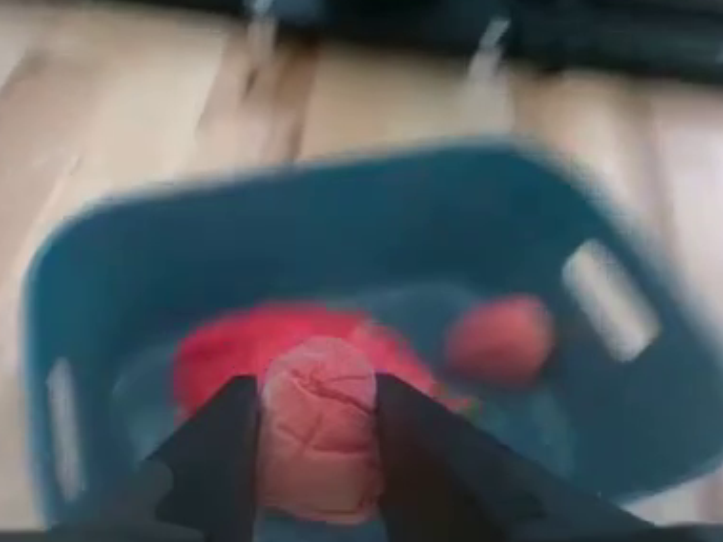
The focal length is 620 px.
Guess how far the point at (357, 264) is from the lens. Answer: 20.5 centimetres
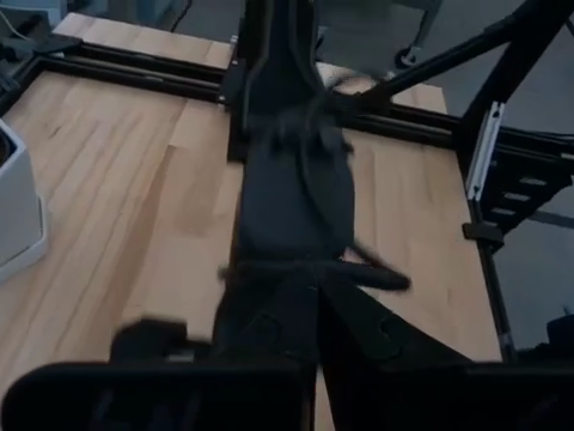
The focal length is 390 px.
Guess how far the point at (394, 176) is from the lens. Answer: 63.6 centimetres
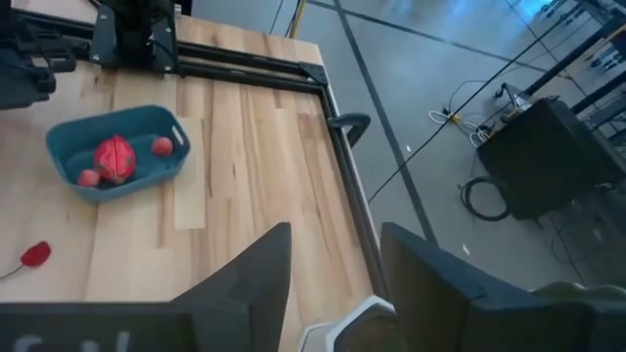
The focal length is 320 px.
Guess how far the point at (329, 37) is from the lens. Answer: 245.4 centimetres
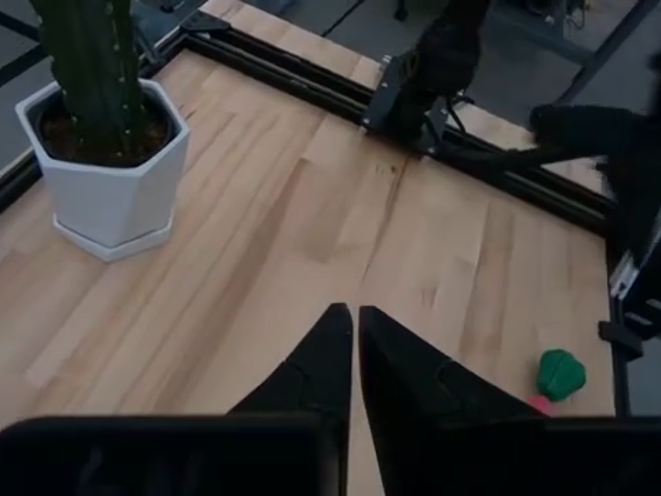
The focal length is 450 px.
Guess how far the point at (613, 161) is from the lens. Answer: 28.3 centimetres
